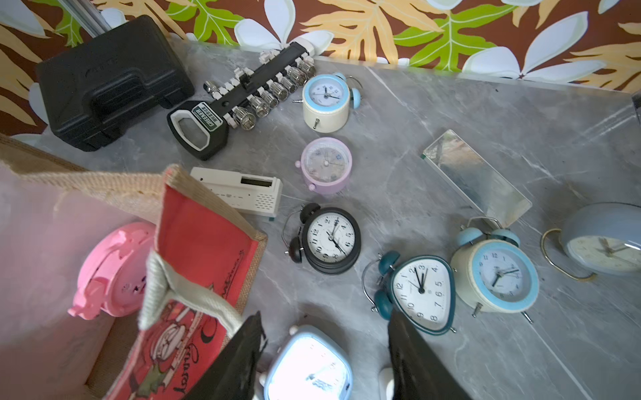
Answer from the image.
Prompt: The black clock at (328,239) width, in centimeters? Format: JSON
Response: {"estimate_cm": 9}

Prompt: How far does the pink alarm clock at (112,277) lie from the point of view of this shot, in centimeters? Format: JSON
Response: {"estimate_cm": 24}

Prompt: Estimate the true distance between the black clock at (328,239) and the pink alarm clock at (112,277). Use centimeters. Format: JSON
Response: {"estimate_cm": 25}

